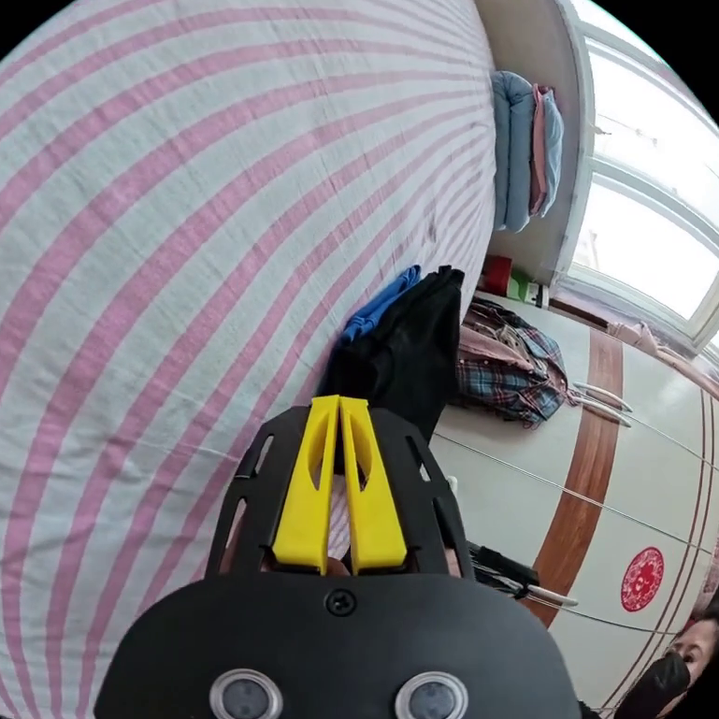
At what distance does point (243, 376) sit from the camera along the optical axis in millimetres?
153

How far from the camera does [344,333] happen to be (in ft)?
0.76

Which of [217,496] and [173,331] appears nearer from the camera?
[173,331]

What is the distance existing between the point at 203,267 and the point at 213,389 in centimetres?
6.8

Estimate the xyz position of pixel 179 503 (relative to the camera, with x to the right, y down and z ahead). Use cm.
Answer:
(-11.3, 8.8, 12.4)

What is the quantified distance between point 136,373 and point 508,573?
121.8cm

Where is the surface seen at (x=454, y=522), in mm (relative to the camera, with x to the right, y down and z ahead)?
(29, 46, 65)

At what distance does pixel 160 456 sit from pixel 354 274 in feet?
0.67

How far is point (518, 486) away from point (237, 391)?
1.20 meters

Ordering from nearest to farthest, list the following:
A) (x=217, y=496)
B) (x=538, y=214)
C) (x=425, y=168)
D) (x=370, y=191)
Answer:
(x=217, y=496) → (x=370, y=191) → (x=425, y=168) → (x=538, y=214)

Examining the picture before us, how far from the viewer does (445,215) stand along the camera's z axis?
39.8 cm

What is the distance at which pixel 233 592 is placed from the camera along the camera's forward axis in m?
0.04

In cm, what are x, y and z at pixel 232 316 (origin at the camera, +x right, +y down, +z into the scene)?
(-7.0, -2.6, 13.7)

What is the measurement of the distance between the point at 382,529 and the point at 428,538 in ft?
0.04

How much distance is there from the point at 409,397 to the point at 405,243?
18.7cm

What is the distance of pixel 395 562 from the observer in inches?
2.15

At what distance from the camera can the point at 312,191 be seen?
163 mm

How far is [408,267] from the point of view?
0.32 metres

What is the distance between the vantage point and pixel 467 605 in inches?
1.51

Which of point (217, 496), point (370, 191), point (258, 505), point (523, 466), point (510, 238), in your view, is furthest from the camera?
point (510, 238)

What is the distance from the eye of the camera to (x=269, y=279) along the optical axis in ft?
0.51

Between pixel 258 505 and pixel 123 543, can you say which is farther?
pixel 123 543

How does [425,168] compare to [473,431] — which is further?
[473,431]
